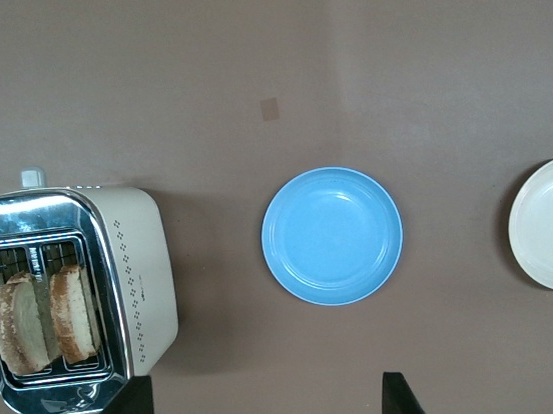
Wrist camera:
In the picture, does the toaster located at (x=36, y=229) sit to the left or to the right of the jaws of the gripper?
left
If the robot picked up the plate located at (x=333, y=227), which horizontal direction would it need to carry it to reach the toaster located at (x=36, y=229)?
left
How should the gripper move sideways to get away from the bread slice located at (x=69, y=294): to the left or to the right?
right
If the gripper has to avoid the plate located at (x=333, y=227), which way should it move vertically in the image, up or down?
down
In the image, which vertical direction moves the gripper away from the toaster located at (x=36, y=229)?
down
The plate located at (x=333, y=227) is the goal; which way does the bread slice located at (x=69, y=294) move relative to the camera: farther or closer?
farther
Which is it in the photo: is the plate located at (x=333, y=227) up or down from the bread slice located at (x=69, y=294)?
up
